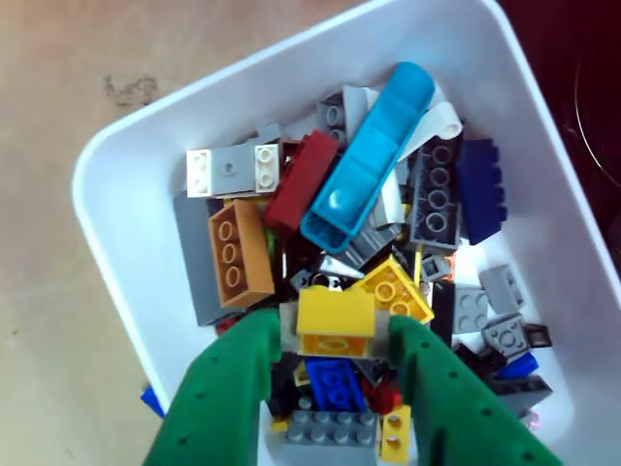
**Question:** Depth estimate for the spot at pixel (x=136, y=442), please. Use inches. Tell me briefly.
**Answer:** Looking through the camera, the spot at pixel (x=136, y=442) is about 7.3 in away.

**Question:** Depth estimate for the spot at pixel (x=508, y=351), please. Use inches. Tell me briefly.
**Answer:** Looking through the camera, the spot at pixel (x=508, y=351) is about 6.5 in away.

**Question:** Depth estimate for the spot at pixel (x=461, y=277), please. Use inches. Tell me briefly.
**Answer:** Looking through the camera, the spot at pixel (x=461, y=277) is about 6.8 in away.

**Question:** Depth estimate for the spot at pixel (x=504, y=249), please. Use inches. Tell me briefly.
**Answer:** Looking through the camera, the spot at pixel (x=504, y=249) is about 6.7 in away.

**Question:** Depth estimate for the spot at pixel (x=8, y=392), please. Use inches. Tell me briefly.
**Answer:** Looking through the camera, the spot at pixel (x=8, y=392) is about 7.5 in away.

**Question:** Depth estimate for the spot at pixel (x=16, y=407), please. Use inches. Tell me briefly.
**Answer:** Looking through the camera, the spot at pixel (x=16, y=407) is about 7.5 in away.

